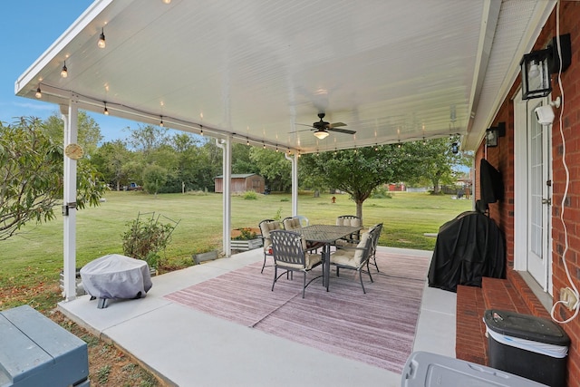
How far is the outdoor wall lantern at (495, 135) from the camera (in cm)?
369.7
